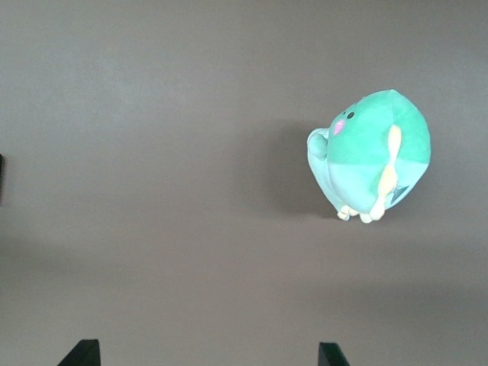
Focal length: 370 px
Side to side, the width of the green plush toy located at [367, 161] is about 10.7 cm.
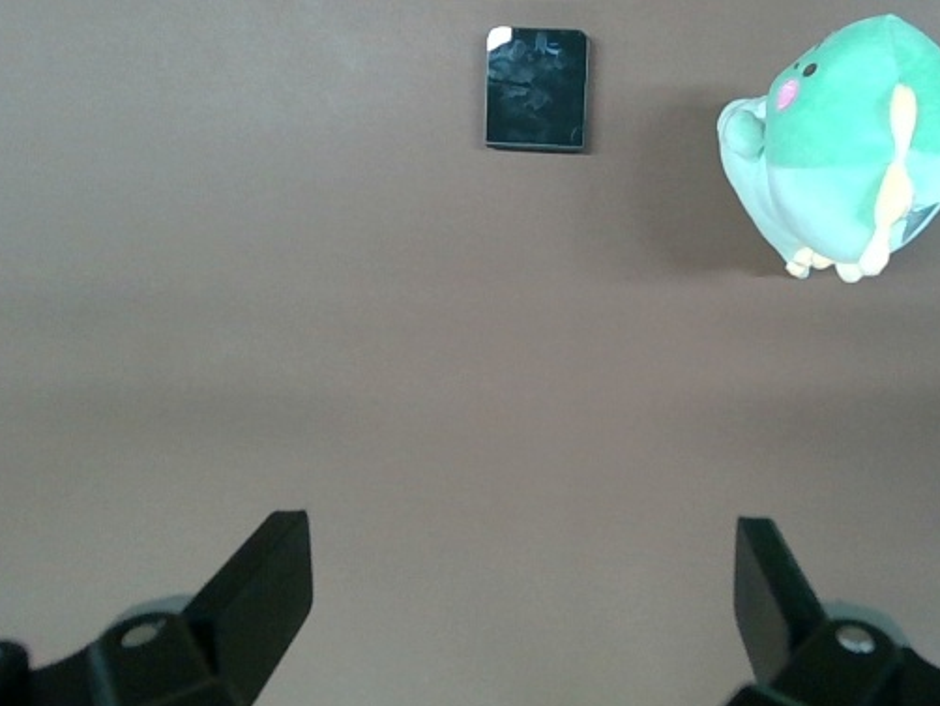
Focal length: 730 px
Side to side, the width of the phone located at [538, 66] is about 7.0 cm.
